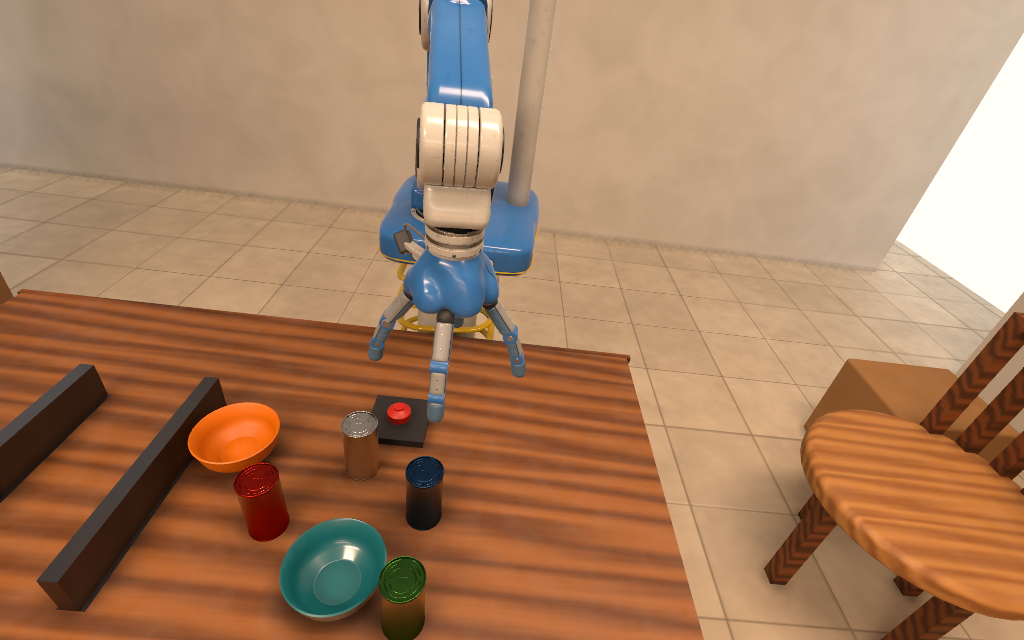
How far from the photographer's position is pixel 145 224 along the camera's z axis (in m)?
3.099

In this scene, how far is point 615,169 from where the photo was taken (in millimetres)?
3460

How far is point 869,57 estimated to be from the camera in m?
3.032

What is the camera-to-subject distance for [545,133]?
3332 millimetres

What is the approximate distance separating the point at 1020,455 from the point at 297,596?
6.182 ft

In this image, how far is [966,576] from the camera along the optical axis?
1.141m

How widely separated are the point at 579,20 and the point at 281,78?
6.396 feet

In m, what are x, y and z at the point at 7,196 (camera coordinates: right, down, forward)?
(-3.319, -0.812, 3.188)

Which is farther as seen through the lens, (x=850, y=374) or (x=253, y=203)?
(x=253, y=203)

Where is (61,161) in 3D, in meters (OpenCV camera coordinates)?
(-3.270, -1.150, 3.518)

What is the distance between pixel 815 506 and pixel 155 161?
14.388ft

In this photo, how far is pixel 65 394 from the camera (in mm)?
821

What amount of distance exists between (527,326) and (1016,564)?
195.8 cm

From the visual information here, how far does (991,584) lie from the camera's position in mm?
1131

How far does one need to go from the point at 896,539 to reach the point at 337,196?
361.8cm

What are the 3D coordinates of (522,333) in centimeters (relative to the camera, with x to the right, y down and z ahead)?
(5.7, 7.3, 260.9)

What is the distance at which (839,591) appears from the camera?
1615mm

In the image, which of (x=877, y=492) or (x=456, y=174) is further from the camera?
(x=877, y=492)

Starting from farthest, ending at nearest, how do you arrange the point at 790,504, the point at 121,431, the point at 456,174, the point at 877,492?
the point at 790,504 > the point at 877,492 > the point at 121,431 > the point at 456,174

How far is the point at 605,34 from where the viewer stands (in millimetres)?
2994

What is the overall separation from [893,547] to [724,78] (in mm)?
2892

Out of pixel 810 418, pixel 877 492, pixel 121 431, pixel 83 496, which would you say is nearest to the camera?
pixel 83 496

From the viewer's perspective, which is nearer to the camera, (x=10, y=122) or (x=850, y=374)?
(x=850, y=374)
